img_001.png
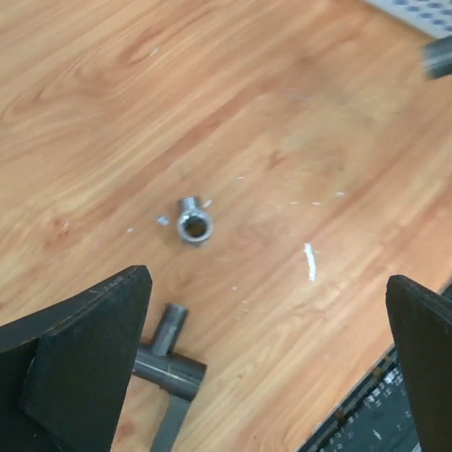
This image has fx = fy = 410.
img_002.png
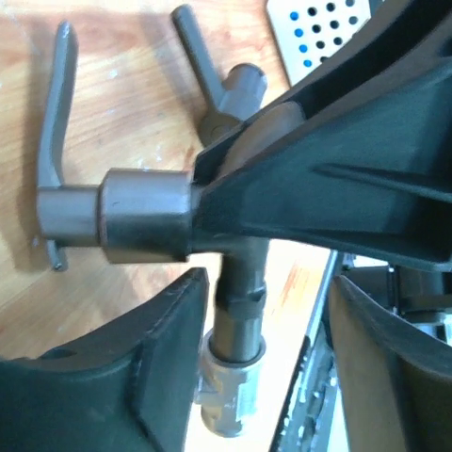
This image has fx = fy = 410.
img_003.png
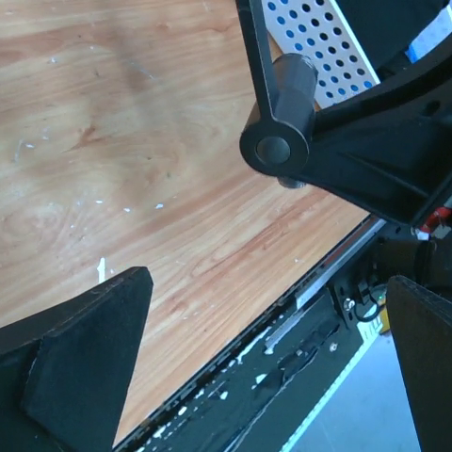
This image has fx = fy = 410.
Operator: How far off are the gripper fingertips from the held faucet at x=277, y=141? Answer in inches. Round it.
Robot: Approximately 2 inches
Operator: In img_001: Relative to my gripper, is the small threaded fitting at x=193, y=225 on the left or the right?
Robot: Left
